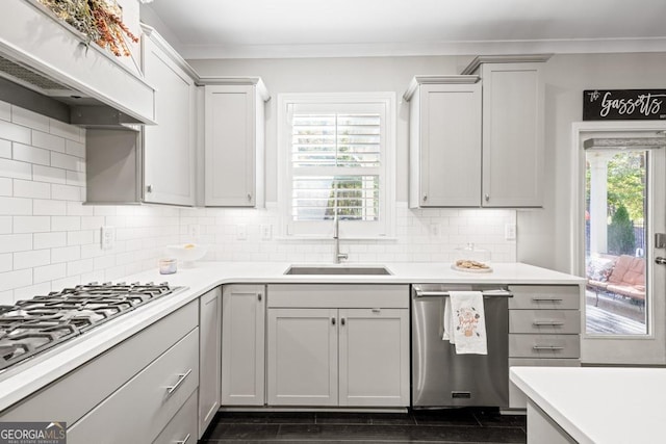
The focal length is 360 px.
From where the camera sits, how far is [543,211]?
3023 mm

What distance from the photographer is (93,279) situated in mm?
1994

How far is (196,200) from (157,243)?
433 mm

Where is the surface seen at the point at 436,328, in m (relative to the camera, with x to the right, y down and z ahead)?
(0.66, 0.67, 2.30)

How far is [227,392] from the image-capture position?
2.30m

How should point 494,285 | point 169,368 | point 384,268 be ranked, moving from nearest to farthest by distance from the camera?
1. point 169,368
2. point 494,285
3. point 384,268

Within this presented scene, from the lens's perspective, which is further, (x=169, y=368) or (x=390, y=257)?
(x=390, y=257)

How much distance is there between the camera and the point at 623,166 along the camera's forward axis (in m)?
3.03

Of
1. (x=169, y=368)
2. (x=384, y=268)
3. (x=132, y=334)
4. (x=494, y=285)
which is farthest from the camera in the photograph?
(x=384, y=268)

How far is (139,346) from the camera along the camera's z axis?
1.34m

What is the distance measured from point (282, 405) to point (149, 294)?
1.18 m

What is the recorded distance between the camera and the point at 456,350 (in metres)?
2.23

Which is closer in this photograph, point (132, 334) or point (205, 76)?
point (132, 334)

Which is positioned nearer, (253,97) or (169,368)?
(169,368)

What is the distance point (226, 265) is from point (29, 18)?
79.5 inches

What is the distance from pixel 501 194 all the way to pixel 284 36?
6.84ft

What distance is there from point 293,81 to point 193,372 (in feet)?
7.68

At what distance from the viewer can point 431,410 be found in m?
2.40

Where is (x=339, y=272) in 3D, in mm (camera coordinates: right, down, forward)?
(55, 413, 2938)

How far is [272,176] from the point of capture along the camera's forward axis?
3074mm

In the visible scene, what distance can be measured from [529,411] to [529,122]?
238cm

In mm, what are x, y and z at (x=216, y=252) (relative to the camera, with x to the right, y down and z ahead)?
(-978, 254, 3057)

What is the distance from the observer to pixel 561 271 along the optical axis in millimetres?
3016
